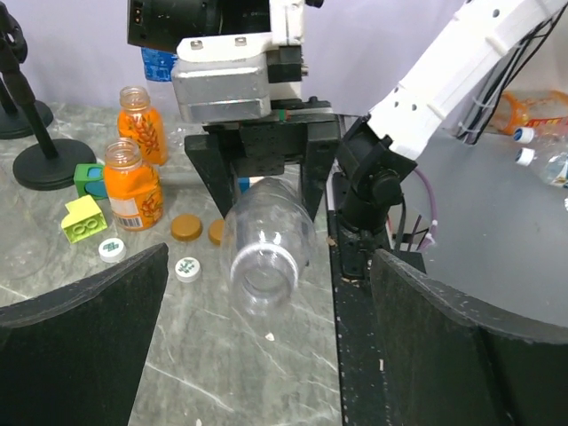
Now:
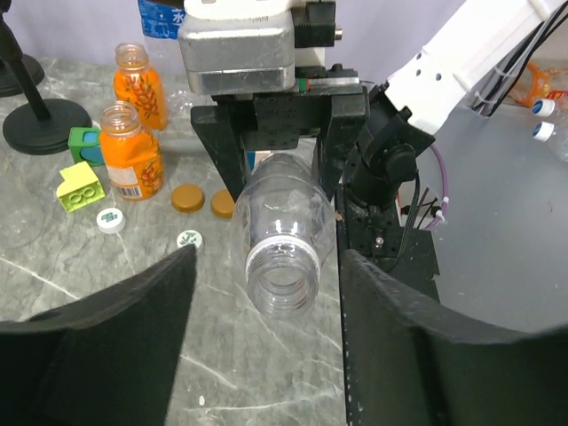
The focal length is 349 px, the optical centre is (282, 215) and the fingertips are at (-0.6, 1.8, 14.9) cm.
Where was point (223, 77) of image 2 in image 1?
[208, 108]
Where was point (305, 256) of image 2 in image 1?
[284, 262]
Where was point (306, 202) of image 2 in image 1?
[287, 216]
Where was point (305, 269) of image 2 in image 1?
[284, 272]
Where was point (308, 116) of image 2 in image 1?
[289, 143]
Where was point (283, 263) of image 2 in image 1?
[264, 266]
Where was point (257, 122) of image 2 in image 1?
[245, 149]
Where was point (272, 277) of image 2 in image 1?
[255, 281]
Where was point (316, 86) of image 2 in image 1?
[294, 116]
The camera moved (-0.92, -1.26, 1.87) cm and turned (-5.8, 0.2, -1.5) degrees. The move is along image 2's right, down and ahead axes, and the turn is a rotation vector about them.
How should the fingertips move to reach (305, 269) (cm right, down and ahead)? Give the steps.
Same point in image 1: (284, 272)
Lens distortion: small
Without the rotation = (284, 272) rotated by (5.8, -0.2, 1.5) degrees = (282, 236)
Disparity in y = 236 - 269 = -33 px
Pixels from centre = 236 - 215 = 21 px
Depth = (focal length × move down - pixels from centre × move ahead) / disparity = (349 × (-1.26) - 21 × 1.87) / (-33) = (-439.74 - 39.27) / (-33) = -479.01 / (-33) = 14.5 cm
Right of the camera = (x - centre x) × depth / focal length = (305 - 282) × 14.5 / 349 = 1.0 cm
Down from the camera = (y - centre y) × depth / focal length = (269 - 215) × 14.5 / 349 = 2.2 cm
From the fingertips = (right, down, depth) - fingertips = (1.0, 2.2, 14.5) - (-0.6, 1.8, 14.9) = (1.6, 0.4, -0.4) cm
Between the fingers? yes
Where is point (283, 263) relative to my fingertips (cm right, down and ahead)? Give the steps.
Same point in image 1: (264, 266)
Lens distortion: small
Without the rotation = (264, 266) rotated by (5.8, -0.2, 1.5) degrees = (262, 230)
Disparity in y = 230 - 263 = -33 px
Pixels from centre = 230 - 215 = 15 px
Depth = (focal length × move down - pixels from centre × move ahead) / disparity = (349 × (-1.26) - 15 × 1.87) / (-33) = (-439.74 - 28.05) / (-33) = -467.79 / (-33) = 14.2 cm
Right of the camera = (x - centre x) × depth / focal length = (283 - 282) × 14.2 / 349 = 0.0 cm
Down from the camera = (y - centre y) × depth / focal length = (263 - 215) × 14.2 / 349 = 2.0 cm
From the fingertips = (right, down, depth) - fingertips = (0.0, 2.0, 14.2) - (-0.6, 1.8, 14.9) = (0.6, 0.2, -0.7) cm
Between the fingers? yes
